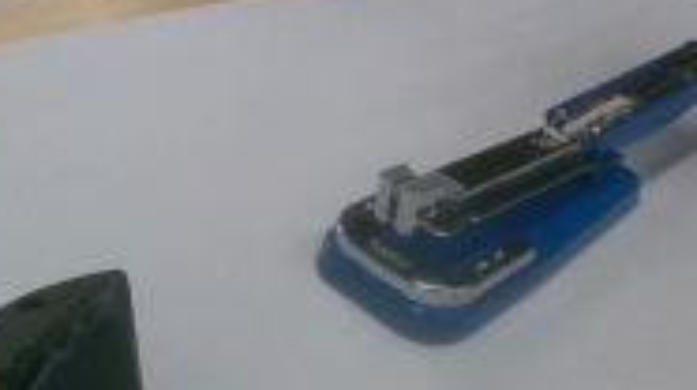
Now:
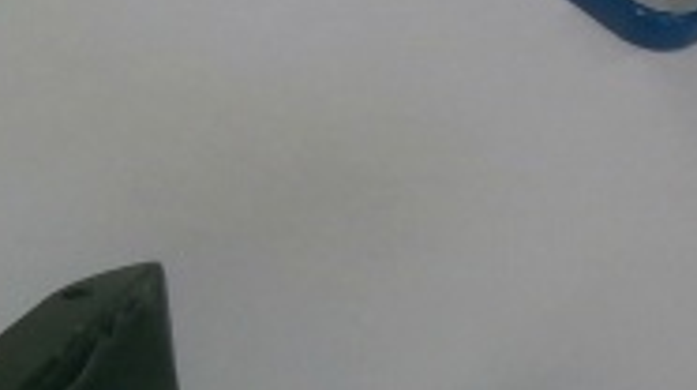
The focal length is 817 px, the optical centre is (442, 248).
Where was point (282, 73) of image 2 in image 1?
out of view
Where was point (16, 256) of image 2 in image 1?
out of view
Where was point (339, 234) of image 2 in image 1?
out of view
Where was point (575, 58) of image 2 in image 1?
[352, 364]
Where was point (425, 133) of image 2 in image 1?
out of view
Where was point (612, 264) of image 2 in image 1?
out of view
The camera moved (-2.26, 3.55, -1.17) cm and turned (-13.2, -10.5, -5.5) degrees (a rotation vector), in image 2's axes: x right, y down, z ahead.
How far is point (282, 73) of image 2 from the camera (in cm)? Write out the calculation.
In image 1: out of view, so can't triangulate
Depth by eye ≈ 22.5 cm
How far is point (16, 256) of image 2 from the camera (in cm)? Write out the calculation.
In image 1: out of view, so can't triangulate
Depth by eye ≈ 17.6 cm
